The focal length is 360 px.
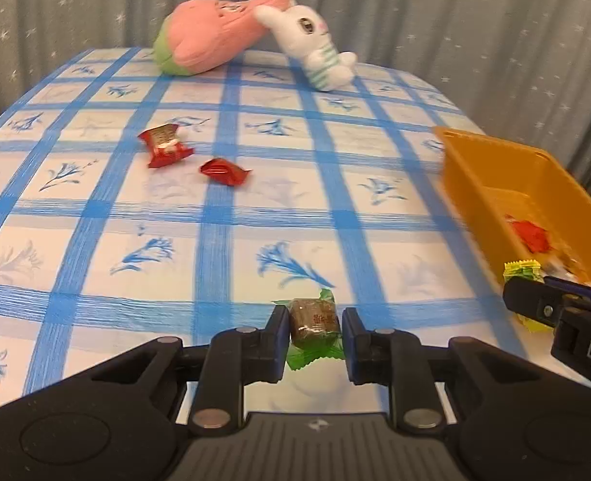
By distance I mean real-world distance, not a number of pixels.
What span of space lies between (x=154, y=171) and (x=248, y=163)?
10.2 centimetres

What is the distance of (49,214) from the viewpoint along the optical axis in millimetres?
282

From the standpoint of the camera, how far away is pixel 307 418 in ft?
0.20

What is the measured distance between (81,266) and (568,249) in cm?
51.7

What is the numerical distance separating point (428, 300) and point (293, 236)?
128mm

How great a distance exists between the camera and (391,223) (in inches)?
13.76

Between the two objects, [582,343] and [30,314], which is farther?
[30,314]

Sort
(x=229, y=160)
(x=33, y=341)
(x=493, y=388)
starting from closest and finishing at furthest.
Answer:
(x=493, y=388), (x=33, y=341), (x=229, y=160)

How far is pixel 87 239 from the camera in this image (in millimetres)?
271

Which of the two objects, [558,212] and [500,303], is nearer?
[500,303]

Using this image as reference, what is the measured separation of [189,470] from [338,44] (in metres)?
0.86

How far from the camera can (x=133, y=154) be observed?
1.200ft

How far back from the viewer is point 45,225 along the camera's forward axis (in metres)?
0.27

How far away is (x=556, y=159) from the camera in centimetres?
98.0

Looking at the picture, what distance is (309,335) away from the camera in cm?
13.4

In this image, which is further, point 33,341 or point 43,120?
point 43,120

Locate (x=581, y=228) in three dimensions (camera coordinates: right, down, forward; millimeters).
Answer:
(357, -11, 351)

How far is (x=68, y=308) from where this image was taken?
22.3 centimetres

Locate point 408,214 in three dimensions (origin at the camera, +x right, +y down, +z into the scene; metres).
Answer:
(0.118, -0.027, 0.365)

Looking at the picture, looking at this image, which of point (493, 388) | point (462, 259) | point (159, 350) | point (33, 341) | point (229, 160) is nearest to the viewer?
point (493, 388)

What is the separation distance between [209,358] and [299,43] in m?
0.52

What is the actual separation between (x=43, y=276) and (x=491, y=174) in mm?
511

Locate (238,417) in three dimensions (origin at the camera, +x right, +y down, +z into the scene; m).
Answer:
(-0.011, 0.034, 0.063)
